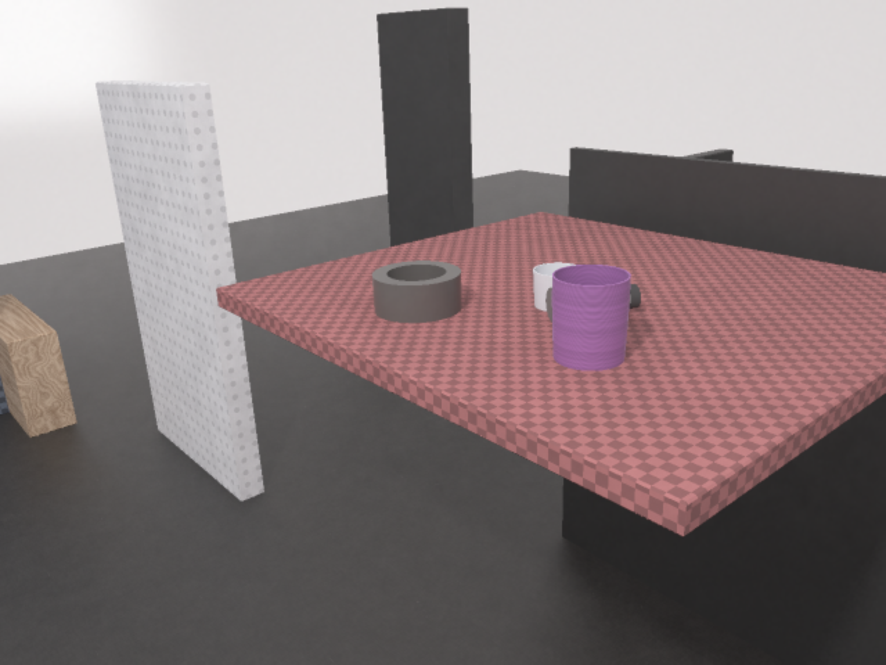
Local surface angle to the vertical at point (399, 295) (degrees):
0
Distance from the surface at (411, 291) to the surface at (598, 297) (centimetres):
26
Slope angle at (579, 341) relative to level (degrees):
88
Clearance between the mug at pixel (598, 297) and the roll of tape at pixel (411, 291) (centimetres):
15
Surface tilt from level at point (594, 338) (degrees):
88
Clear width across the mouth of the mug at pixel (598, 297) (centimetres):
8
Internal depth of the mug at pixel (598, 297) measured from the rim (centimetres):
9
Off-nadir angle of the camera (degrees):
70
